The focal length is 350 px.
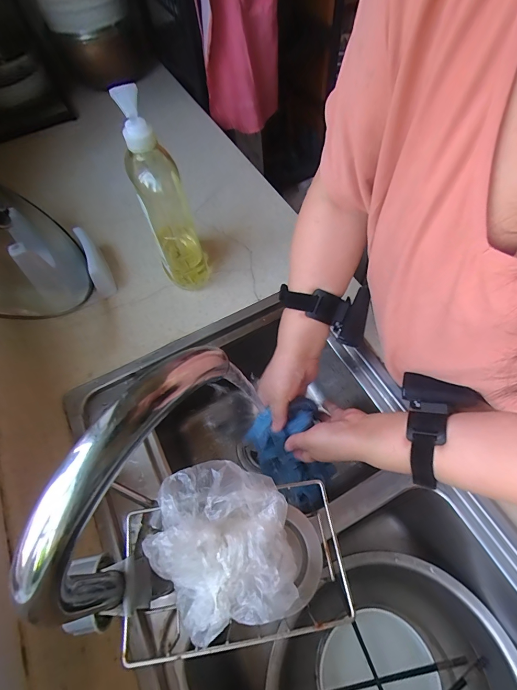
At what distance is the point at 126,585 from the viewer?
259 mm

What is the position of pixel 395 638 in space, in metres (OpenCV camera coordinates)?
(0.186, 0.398, 0.468)

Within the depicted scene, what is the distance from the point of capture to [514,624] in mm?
435

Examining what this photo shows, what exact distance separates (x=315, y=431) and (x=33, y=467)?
34.3 centimetres

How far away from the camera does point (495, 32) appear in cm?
17.7

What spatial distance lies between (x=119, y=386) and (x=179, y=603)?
32.6 centimetres

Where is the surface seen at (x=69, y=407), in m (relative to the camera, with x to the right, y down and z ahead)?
(-0.270, 0.089, 0.494)

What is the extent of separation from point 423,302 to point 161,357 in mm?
383

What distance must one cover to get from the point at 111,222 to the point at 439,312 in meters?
0.621

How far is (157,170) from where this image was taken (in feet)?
1.478

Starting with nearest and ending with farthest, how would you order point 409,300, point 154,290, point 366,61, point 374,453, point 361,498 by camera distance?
point 366,61 < point 409,300 < point 374,453 < point 361,498 < point 154,290

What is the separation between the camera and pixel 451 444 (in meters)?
0.316

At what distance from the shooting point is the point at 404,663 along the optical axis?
17.55 inches

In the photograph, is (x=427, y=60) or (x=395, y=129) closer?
(x=427, y=60)

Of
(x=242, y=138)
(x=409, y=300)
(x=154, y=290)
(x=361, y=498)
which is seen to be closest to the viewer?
(x=409, y=300)

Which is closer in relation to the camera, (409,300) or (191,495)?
(191,495)

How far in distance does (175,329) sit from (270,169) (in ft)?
3.173

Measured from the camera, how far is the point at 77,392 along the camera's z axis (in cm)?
49.8

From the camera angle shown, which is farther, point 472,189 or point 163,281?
point 163,281

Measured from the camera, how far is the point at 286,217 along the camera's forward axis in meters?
0.665

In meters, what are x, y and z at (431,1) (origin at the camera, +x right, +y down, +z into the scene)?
(0.096, -0.191, 0.192)

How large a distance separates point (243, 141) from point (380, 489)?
1117 mm

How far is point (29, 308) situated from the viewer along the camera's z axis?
20.99 inches
